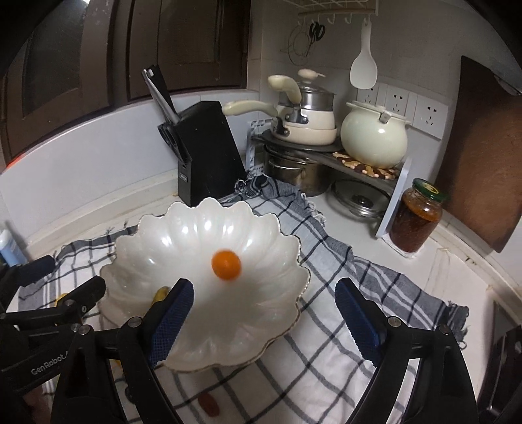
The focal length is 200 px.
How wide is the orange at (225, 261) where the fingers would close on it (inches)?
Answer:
approximately 1.8 inches
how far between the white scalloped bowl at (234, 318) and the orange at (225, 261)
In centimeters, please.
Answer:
approximately 8.7 centimeters
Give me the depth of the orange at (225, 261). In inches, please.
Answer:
approximately 11.5 inches
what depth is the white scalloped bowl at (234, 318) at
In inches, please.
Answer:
approximately 9.7 inches
